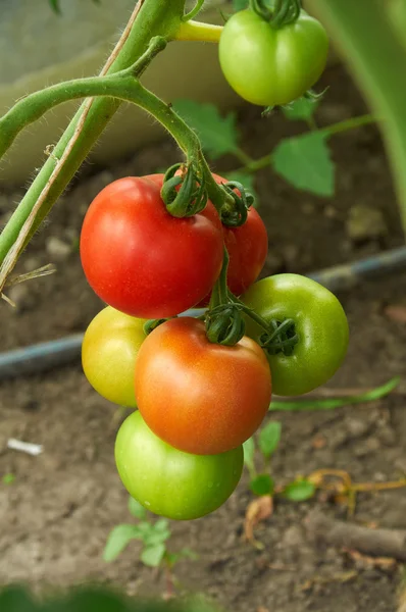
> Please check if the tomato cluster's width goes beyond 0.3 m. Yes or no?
no
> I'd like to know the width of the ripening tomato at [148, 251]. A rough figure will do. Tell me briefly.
The physical width of the ripening tomato at [148, 251] comes out to 0.07 m.
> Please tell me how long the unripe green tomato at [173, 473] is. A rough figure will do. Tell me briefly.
A ruler laid along the unripe green tomato at [173, 473] would read about 0.06 m.
